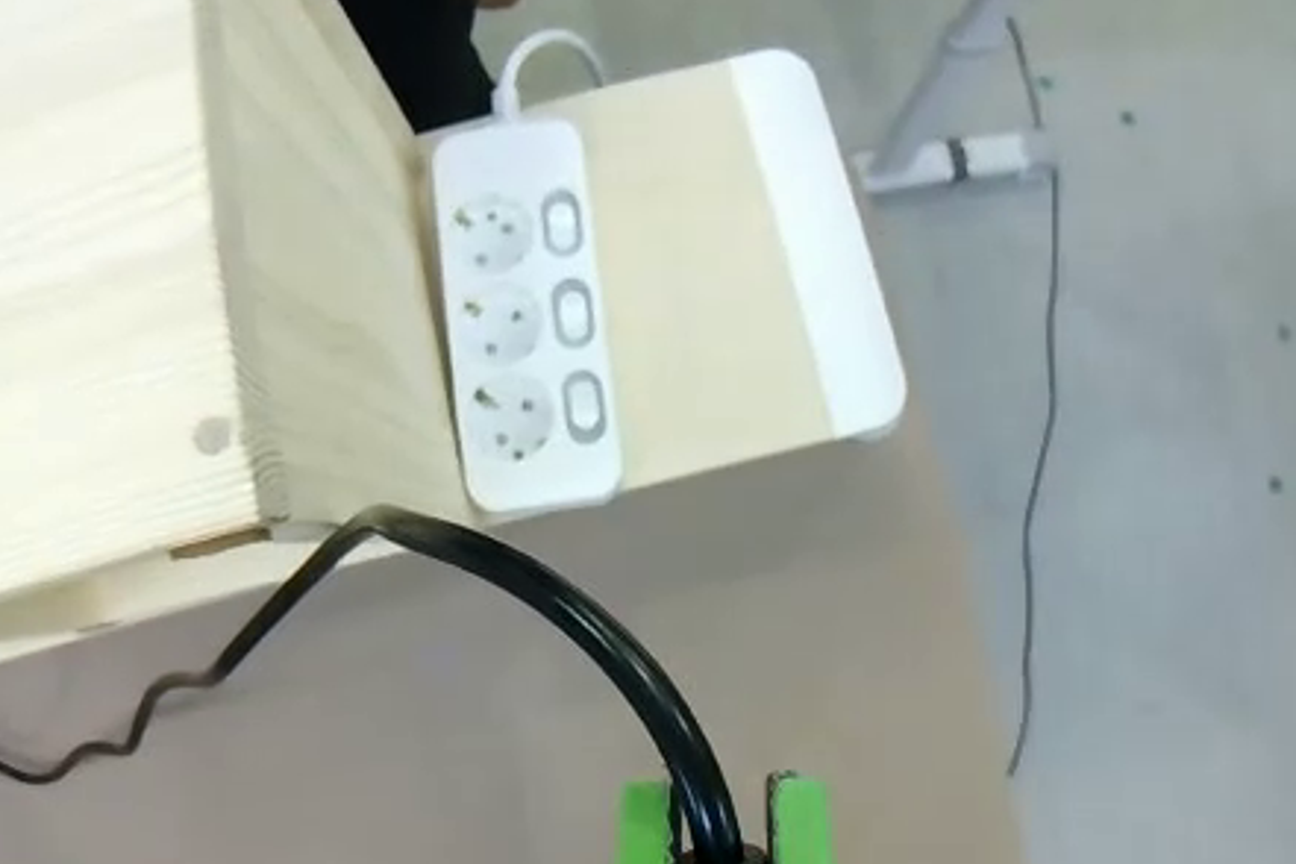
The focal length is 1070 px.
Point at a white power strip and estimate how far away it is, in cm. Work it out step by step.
Pixel: (524, 301)
Edges: (447, 325), (602, 306)
Size in pixels = √((602 - 447)² + (325 - 306)²) = 156 px
Real size ≈ 6.8 cm
Distance from the camera = focal length × real size / size in pixels = 1070 × 6.8 / 156 = 46.6 cm
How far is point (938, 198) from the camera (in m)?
1.471
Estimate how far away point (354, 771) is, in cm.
53.6
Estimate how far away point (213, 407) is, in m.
0.200
